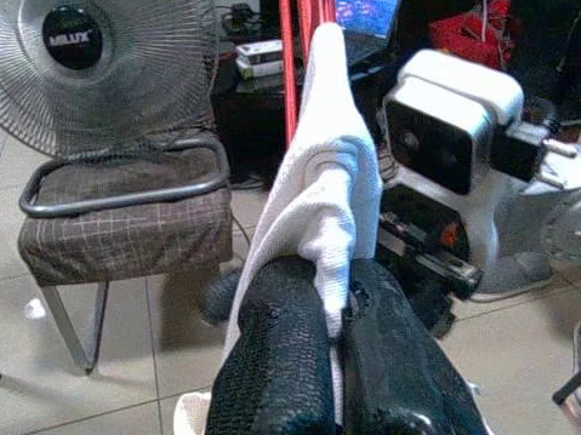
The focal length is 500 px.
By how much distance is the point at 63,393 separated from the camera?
1.13 metres

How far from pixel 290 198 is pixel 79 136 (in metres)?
1.08

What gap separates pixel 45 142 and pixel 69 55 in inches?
8.48

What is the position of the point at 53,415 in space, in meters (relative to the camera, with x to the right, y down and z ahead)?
(-0.534, 0.447, 1.084)

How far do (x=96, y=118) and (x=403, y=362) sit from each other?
3.521ft

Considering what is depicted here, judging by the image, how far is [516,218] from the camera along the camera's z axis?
0.25 meters

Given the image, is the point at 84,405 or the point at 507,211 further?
the point at 84,405

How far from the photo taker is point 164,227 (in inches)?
38.22

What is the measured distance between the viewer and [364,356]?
63 millimetres

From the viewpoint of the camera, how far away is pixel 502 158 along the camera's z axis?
18.9 cm

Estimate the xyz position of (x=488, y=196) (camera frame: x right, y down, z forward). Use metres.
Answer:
(0.087, -0.009, 0.220)

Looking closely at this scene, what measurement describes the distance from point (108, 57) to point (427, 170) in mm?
800

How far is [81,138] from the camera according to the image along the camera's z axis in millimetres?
1062

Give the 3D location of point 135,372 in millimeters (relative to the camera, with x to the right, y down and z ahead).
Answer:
(-373, 374, 1166)

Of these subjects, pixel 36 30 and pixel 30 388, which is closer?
pixel 36 30

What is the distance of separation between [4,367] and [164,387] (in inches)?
16.38

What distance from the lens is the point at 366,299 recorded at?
0.241 ft

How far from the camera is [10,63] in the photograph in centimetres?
89.2

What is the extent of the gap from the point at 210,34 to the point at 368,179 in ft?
3.23

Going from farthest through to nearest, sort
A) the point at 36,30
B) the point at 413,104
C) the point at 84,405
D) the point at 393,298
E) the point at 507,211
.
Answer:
the point at 84,405 → the point at 36,30 → the point at 507,211 → the point at 413,104 → the point at 393,298

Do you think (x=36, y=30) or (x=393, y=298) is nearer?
(x=393, y=298)

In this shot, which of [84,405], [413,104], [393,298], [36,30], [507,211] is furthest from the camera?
[84,405]

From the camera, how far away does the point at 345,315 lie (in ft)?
0.24
